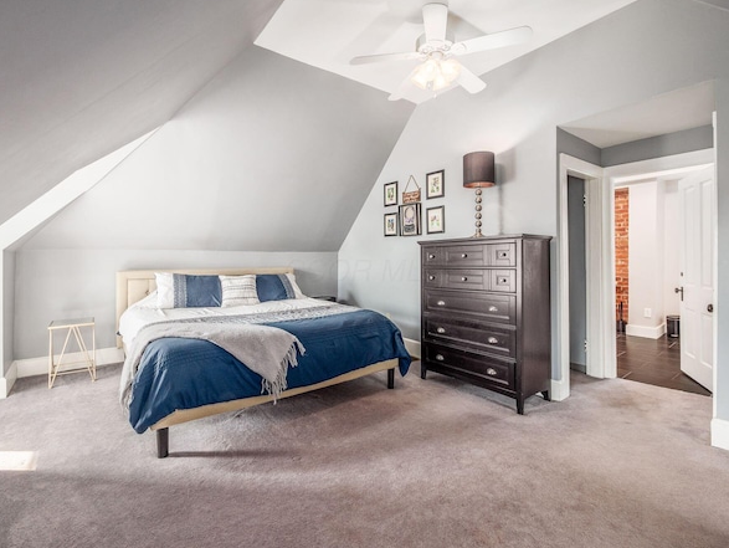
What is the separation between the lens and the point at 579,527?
1661 mm

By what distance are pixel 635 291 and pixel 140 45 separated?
6.45 m

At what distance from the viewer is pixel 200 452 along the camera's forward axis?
2293mm

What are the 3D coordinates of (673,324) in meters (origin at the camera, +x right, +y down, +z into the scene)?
(4.36, 0.72, 5.37)

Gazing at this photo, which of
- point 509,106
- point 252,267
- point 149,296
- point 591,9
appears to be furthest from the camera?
point 252,267

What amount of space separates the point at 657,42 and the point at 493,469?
292 cm

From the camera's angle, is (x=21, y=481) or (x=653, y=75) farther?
(x=653, y=75)

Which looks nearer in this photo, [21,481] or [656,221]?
[21,481]

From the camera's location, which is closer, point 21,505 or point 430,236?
point 21,505

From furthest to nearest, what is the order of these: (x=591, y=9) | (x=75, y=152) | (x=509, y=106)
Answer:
(x=509, y=106), (x=591, y=9), (x=75, y=152)

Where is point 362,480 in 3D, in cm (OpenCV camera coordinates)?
(-1, 108, 201)

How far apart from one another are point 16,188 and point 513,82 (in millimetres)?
3653

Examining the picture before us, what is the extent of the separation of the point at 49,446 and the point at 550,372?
141 inches

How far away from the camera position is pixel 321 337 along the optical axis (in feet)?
9.37

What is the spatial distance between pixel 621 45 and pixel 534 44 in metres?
0.65

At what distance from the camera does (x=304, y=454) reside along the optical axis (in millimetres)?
2273

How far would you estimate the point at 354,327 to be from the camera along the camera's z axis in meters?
3.08

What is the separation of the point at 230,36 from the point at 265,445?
8.42ft

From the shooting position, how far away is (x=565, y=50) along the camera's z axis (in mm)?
2968

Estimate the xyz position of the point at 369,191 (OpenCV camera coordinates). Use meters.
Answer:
(0.06, -1.08, 4.96)

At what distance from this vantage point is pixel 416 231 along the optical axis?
433 cm

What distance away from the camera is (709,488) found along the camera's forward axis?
6.34ft

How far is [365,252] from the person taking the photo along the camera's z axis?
516cm
